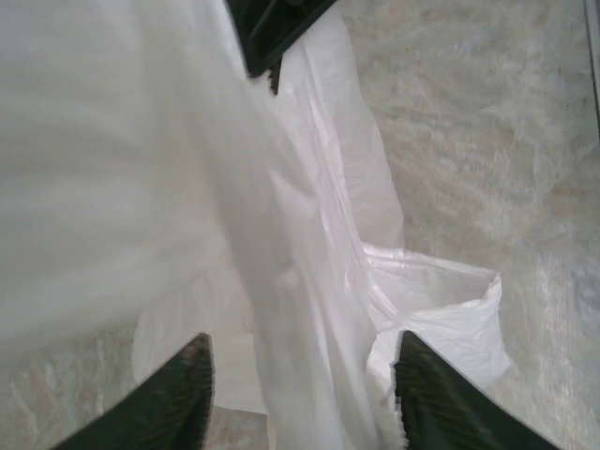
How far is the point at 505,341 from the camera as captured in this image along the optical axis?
1.109 ft

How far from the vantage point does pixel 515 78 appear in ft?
1.424

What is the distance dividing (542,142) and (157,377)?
1.500ft

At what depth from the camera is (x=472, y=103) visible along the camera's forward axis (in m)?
0.435

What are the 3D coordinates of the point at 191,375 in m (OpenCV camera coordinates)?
(-0.023, 0.032, 0.078)

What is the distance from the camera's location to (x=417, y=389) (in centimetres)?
7.8

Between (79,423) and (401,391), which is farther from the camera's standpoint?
(79,423)

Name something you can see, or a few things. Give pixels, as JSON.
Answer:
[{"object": "bag", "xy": [282, 282]}]

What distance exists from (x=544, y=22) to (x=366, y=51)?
0.721ft

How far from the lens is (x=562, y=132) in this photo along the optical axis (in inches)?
15.65

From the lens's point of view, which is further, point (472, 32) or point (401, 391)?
point (472, 32)

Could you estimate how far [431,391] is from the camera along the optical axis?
0.229 ft

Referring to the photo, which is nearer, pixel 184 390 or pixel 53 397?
pixel 184 390

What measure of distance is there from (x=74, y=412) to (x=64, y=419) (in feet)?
0.045

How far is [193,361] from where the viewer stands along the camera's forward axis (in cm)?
8.0

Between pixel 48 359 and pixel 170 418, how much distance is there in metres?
0.479

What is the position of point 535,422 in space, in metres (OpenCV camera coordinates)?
(0.203, 0.168, 0.312)

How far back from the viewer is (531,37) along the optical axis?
449mm
